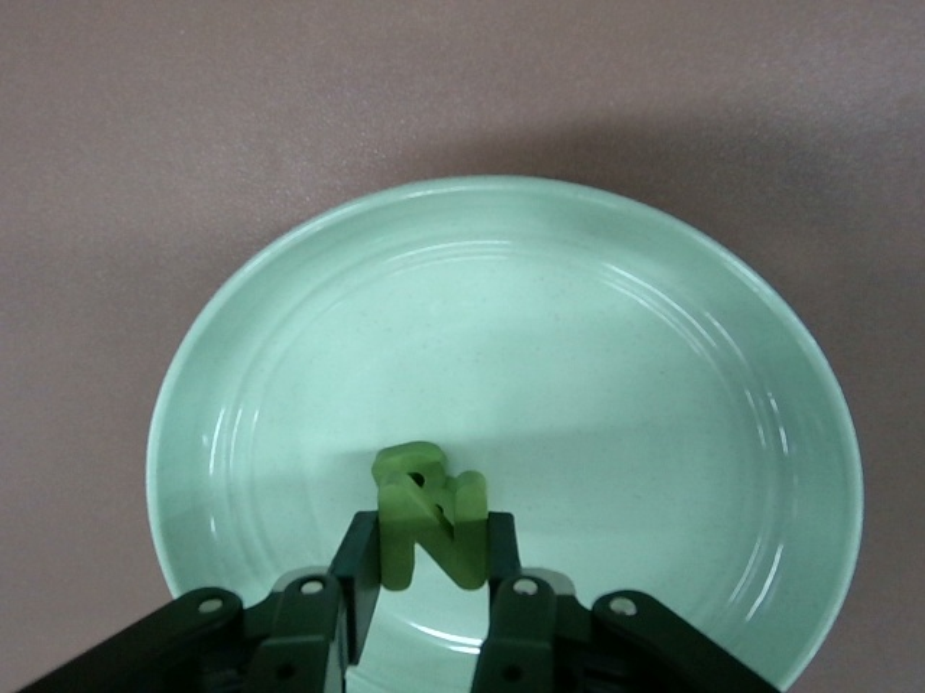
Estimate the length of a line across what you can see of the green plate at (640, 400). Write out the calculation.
Physical span ≈ 17.9 cm
Opposite edges: (175, 357), (859, 463)
Apparent span = √((859 − 175)² + (463 − 357)²) = 692 px
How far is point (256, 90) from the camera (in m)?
0.153
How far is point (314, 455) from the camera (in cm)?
18.0
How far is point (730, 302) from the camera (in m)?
0.140
